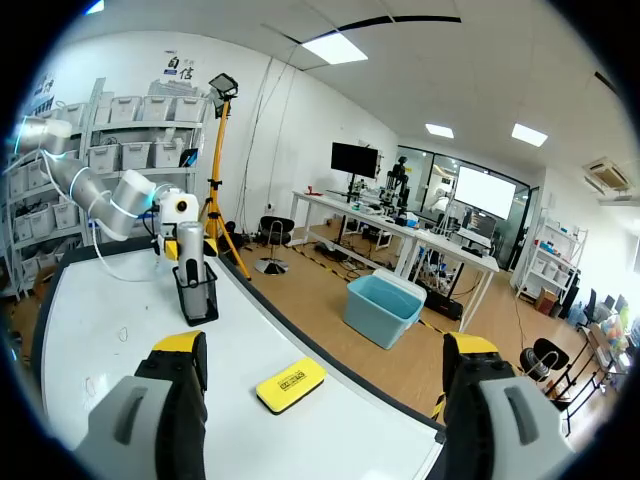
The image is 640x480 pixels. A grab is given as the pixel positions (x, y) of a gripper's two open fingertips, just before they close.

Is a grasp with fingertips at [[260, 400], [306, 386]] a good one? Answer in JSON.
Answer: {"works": false, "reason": "too_narrow"}

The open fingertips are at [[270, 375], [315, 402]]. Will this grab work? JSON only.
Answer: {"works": true}

